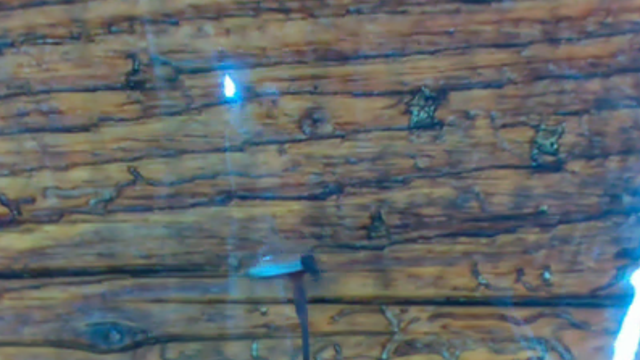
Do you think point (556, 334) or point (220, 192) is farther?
point (556, 334)

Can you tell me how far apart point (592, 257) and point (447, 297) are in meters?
0.094

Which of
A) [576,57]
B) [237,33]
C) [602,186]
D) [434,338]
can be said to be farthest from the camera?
[434,338]

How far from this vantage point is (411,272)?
451mm

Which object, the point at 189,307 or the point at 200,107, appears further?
the point at 189,307

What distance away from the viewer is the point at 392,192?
1.387ft

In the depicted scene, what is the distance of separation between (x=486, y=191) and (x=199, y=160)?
16.7 cm

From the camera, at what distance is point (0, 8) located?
35.2cm

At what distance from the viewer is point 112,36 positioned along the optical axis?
364mm

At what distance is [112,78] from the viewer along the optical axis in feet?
1.225

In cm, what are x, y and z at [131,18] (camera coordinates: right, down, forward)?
(-9.3, -7.9, 36.0)

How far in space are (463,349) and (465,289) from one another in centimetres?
4.9

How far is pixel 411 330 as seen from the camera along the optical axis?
47.2cm

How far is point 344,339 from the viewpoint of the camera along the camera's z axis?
0.471 metres

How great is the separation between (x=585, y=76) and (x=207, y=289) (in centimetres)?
25.0

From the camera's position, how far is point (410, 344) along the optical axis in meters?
0.478

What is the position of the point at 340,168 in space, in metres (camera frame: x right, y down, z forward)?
(0.012, -0.006, 0.412)

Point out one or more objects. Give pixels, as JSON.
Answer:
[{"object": "glasses", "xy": [281, 268]}]
